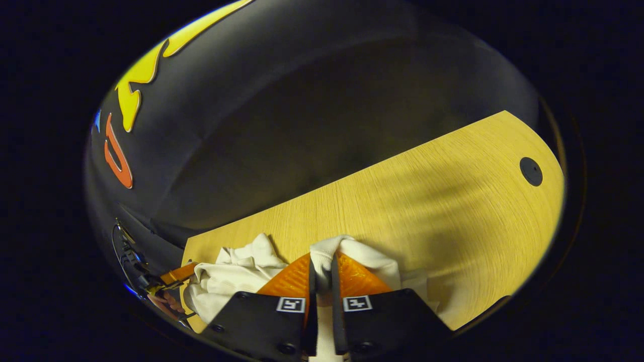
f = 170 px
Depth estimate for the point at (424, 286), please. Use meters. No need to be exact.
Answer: Around 0.09 meters.
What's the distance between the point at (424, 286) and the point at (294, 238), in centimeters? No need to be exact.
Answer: Around 18 centimeters.
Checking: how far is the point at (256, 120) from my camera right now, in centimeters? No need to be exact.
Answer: Around 18 centimeters.
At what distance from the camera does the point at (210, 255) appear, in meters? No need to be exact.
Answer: Around 0.31 meters.
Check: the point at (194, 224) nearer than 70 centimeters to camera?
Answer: Yes.
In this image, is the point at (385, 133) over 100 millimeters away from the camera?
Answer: Yes.
